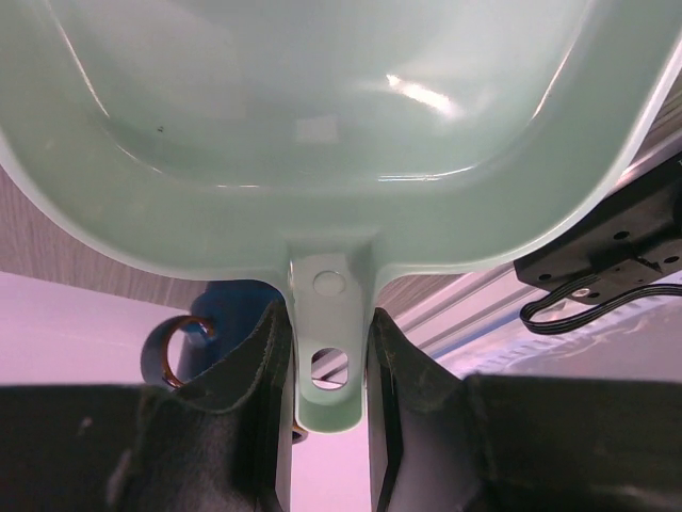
From where this photo was taken, how far away is the surface at (50,287)? Reply in plain English. The surface at (50,287) sits 23.5 centimetres from the camera.
The surface at (86,250) is how far from the camera? Reply in plain English. From the viewpoint of this photo, the surface at (86,250) is 20.4 centimetres away.
Please give distance of the mint-green plastic dustpan near (321,128) from the surface at (565,370). Reply in plain English. The segment joining the mint-green plastic dustpan near (321,128) and the surface at (565,370) has a length of 31.7 centimetres.
